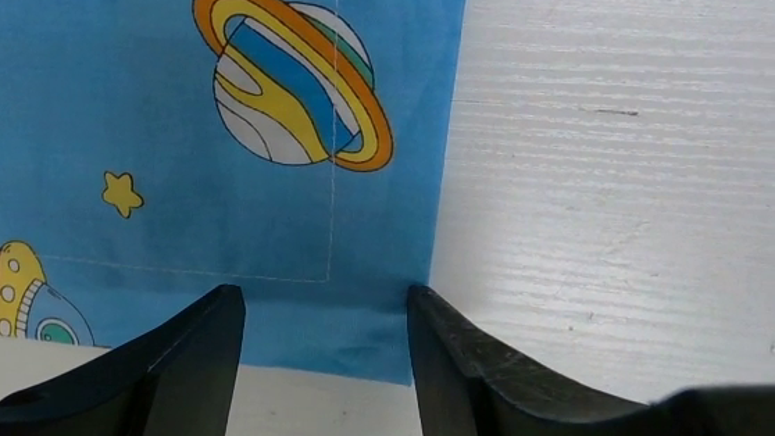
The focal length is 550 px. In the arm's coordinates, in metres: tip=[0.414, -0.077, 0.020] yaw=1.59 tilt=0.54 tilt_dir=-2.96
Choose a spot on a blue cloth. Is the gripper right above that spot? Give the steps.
Blue cloth: pixel (164, 97)
Where the gripper would land: (321, 295)
Gap right in the image ≈ -0.037 m
Gap up in the image ≈ 0.053 m
Image right, in the arm's axes = (cos(yaw), sin(yaw)) = (cos(1.59), sin(1.59)) = (-0.019, 1.000)
Image up, in the arm's axes = (-sin(yaw), cos(yaw)) = (-1.000, -0.019)
Move = gap right * image right + gap up * image up = -0.037 * (-0.019, 1.000) + 0.053 * (-1.000, -0.019) = (-0.052, -0.038) m
Target = tip + move = (0.414, -0.077) + (-0.052, -0.038) = (0.362, -0.115) m
Distance to move = sqrt((-0.052)^2 + (-0.038)^2) = 0.064 m
Lined up (within 0.02 m)? 0.064 >= 0.02, so no
